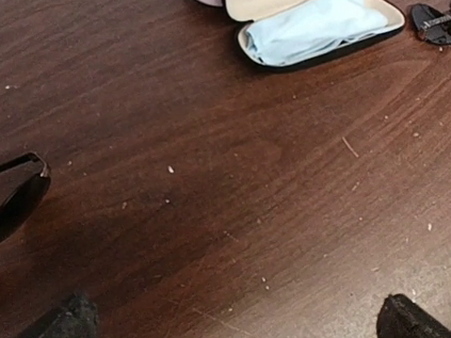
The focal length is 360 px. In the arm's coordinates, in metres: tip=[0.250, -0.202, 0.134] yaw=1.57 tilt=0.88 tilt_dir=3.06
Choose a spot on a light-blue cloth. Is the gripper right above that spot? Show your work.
Light-blue cloth: pixel (333, 20)
Where the gripper would land: (217, 307)
Gap right in the picture ≈ 0.091 m
Gap up in the picture ≈ 0.221 m
Picture right, in the arm's axes = (cos(yaw), sin(yaw)) = (cos(1.57), sin(1.57)) = (0.001, 1.000)
Picture up, in the arm's axes = (-sin(yaw), cos(yaw)) = (-1.000, 0.001)
Move = gap right × picture right + gap up × picture up = 0.091 × (0.001, 1.000) + 0.221 × (-1.000, 0.001) = (-0.221, 0.091) m
Target = tip + move = (0.250, -0.202) + (-0.221, 0.091) = (0.029, -0.111) m
Distance to move = √((-0.221)² + 0.091²) = 0.239 m
Lined up (within 0.02 m)? 0.239 ≥ 0.02, so no
